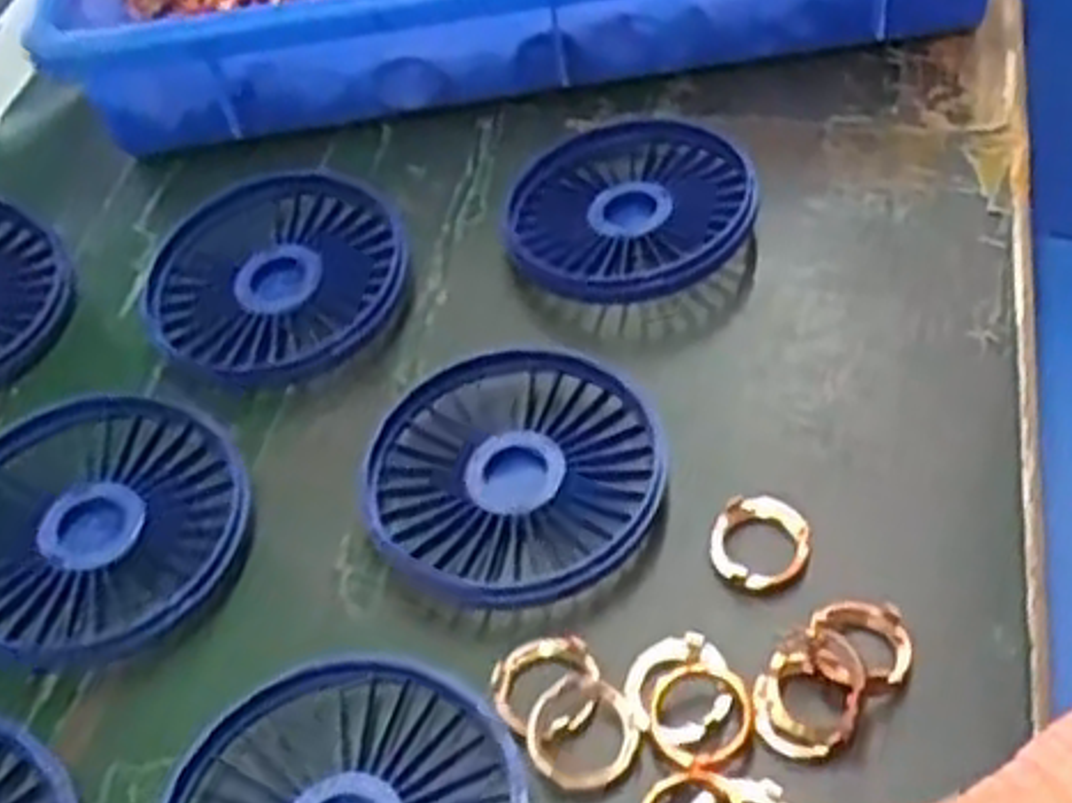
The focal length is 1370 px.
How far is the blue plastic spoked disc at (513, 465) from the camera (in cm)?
40.8
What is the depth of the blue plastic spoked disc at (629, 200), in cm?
48.0
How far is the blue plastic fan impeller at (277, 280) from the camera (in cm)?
46.5
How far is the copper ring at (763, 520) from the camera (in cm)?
39.0
